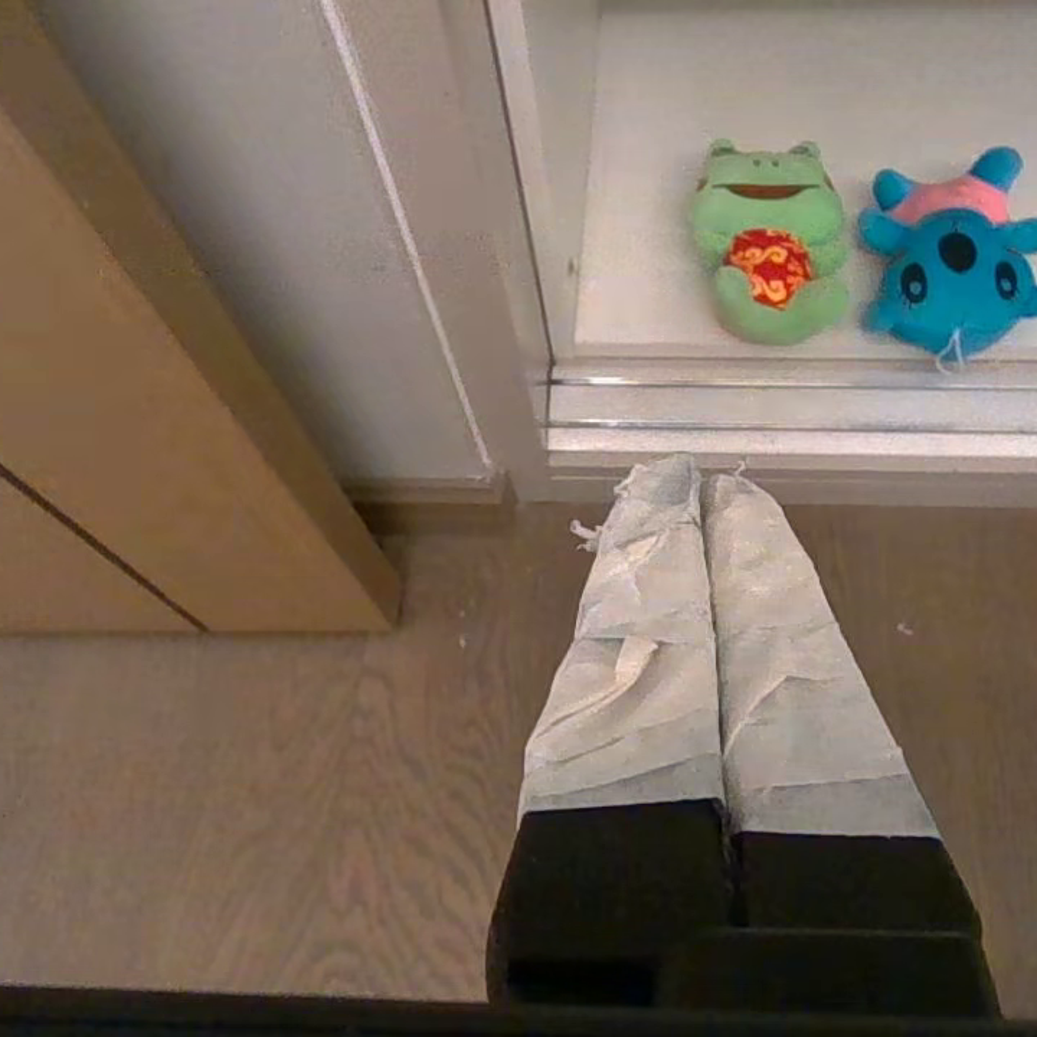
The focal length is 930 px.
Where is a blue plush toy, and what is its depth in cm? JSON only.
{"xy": [957, 293], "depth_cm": 70.7}
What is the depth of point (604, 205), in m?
0.865
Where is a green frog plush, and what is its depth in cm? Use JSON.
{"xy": [765, 203], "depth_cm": 75.3}
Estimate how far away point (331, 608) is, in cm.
71.2
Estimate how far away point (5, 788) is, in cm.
74.8
